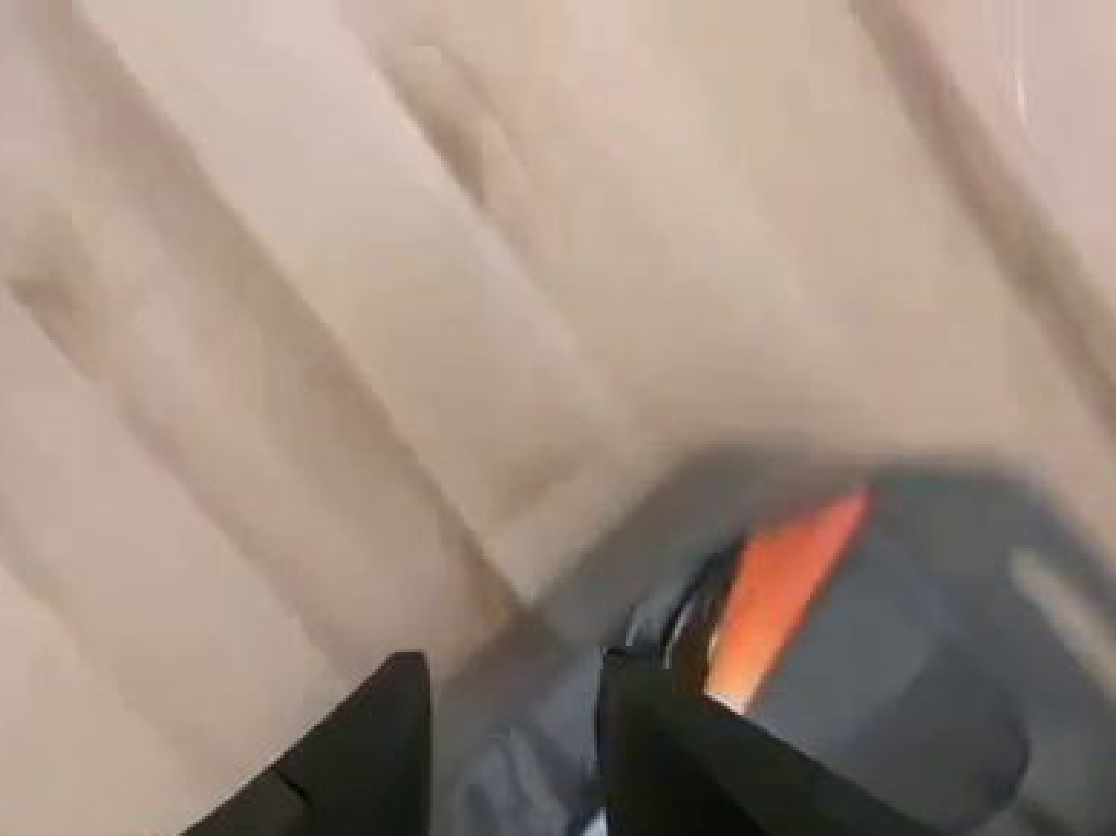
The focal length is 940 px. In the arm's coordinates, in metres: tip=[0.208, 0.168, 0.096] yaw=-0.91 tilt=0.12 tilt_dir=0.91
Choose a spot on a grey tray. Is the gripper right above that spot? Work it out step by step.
Grey tray: pixel (932, 664)
Where the gripper would land: (495, 488)
Gap right in the picture ≈ 0.109 m
Gap up in the picture ≈ -0.044 m
Picture right, in the arm's axes = (cos(yaw), sin(yaw)) = (cos(-0.91), sin(-0.91)) = (0.614, -0.790)
Picture up, in the arm's axes = (-sin(yaw), cos(yaw)) = (0.790, 0.614)
Move = gap right × picture right + gap up × picture up = 0.109 × (0.614, -0.790) + (-0.044) × (0.790, 0.614) = (0.032, -0.113) m
Target = tip + move = (0.208, 0.168) + (0.032, -0.113) = (0.240, 0.055) m
Length of the move = √(0.032² + (-0.113)²) = 0.117 m
Lined up (within 0.02 m)? 0.117 ≥ 0.02, so no
